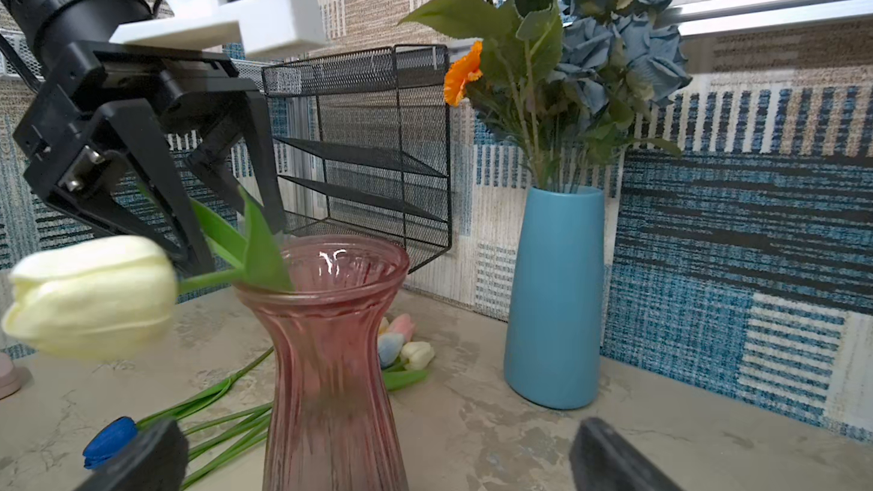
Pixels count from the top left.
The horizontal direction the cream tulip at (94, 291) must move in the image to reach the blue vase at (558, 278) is right.
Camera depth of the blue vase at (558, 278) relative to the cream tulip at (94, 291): farther.
